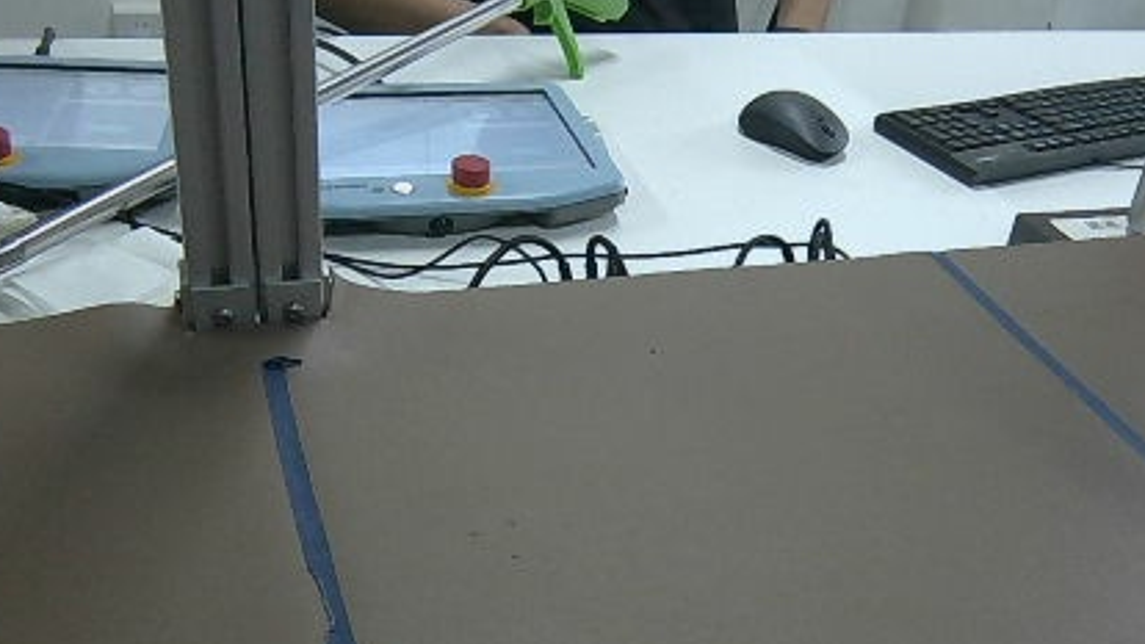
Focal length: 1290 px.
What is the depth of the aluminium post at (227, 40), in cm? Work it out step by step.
Real size ≈ 6.0 cm
Opposite edges: (163, 44), (312, 37)
Size in the image = √((312 - 163)² + (44 - 37)²) = 149 px
Distance from the camera = focal length · real size / size in the image = 1290 · 6.0 / 149 = 51.9 cm
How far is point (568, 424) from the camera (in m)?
0.597
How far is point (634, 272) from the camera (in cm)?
94.0
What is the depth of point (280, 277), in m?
0.611
